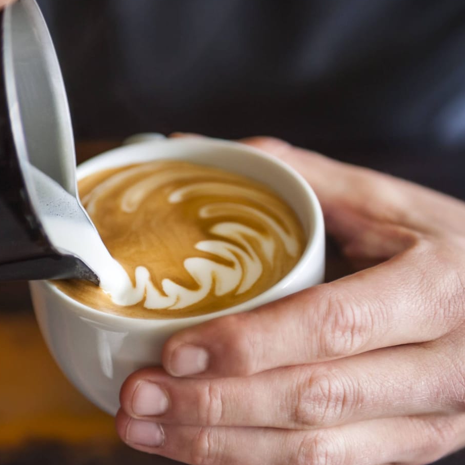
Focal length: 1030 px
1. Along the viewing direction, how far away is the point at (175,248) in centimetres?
36.0
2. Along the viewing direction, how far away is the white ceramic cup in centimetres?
29.9
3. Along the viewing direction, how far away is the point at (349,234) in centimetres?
39.0
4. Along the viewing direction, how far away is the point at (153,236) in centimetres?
36.7
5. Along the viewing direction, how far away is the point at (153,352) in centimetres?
30.2
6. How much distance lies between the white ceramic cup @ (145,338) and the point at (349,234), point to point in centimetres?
12.4
